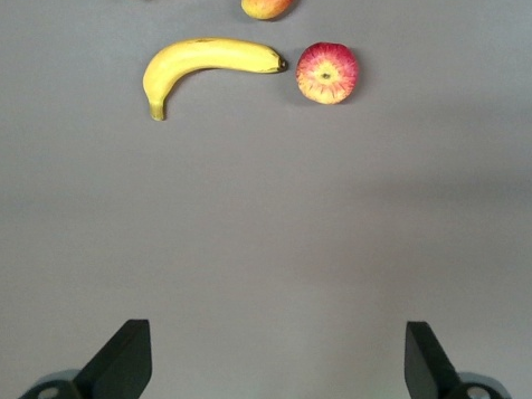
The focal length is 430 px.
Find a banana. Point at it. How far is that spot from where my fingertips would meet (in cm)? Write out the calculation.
Where the fingertips would meet: pixel (278, 344), depth ~ 16.4 cm
Banana: pixel (183, 57), depth ~ 53.8 cm
Forward = object depth - fingertip depth = 53.8 - 16.4 = 37.4 cm
Right of the fingertips ~ -14.1 cm
Down from the fingertips ~ -21.5 cm
Straight-line distance = sqrt(forward**2 + right**2 + down**2) = sqrt(37.4**2 + (-14.1)**2 + (-21.5)**2) = 45.4 cm
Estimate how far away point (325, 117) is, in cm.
58.0
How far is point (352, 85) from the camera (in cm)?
51.3
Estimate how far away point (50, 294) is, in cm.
67.8
